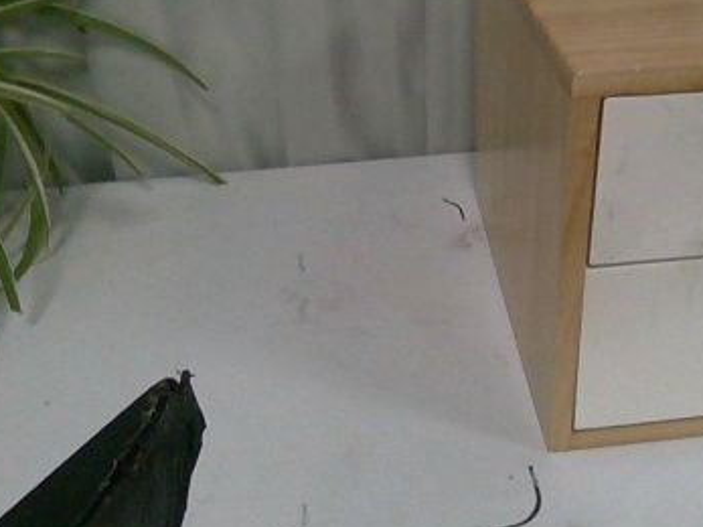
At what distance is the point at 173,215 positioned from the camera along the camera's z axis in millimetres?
633

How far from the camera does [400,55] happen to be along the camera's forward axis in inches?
24.55

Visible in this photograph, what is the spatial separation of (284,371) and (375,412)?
64 mm

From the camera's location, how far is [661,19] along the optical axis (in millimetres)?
331

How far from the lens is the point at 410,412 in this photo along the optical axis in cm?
45.1

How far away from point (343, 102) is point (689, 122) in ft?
1.245

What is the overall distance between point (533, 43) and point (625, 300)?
0.403 ft

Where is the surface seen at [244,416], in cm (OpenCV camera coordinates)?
(-5.8, 8.3, 46.0)

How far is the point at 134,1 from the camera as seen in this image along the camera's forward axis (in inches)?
23.11

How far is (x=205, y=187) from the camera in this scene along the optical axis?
665 millimetres

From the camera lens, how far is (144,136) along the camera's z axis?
2.081 feet

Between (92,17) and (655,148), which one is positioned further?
(92,17)

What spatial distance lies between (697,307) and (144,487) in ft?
1.057

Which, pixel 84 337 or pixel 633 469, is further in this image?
pixel 84 337

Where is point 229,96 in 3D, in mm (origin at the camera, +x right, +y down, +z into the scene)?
(-95, -133, 641)

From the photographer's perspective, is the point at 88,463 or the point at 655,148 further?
the point at 655,148

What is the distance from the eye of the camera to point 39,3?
22.14 inches

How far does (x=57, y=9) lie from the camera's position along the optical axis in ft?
1.883

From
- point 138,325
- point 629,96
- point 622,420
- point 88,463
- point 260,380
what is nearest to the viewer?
point 88,463

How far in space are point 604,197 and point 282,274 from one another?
286 millimetres

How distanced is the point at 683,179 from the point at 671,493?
164 millimetres

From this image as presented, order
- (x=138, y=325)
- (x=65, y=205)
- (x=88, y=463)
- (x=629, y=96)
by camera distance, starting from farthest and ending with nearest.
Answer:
(x=65, y=205) > (x=138, y=325) > (x=629, y=96) > (x=88, y=463)

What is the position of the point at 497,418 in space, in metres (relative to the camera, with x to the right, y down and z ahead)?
(0.080, 0.083, 0.441)
